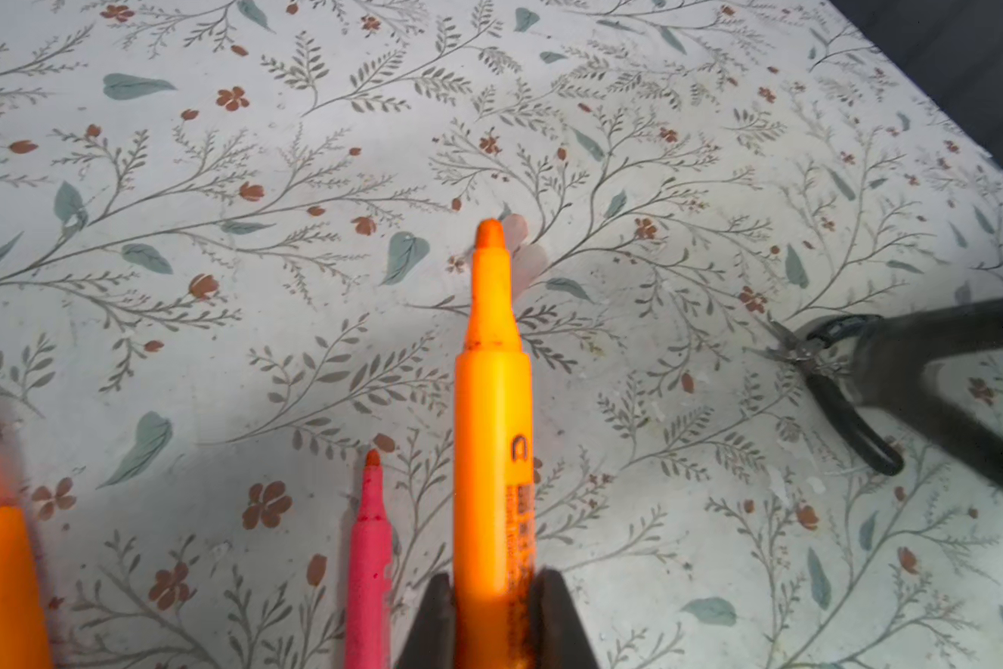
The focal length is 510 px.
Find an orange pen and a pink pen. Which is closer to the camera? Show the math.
Orange pen: pixel (493, 532), depth ≈ 7.9 cm
Pink pen: pixel (367, 611), depth ≈ 17.2 cm
Comparison: 7.9 < 17.2
Answer: orange pen
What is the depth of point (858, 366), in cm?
11.9
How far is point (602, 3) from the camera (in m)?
0.418
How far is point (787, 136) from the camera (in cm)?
39.8
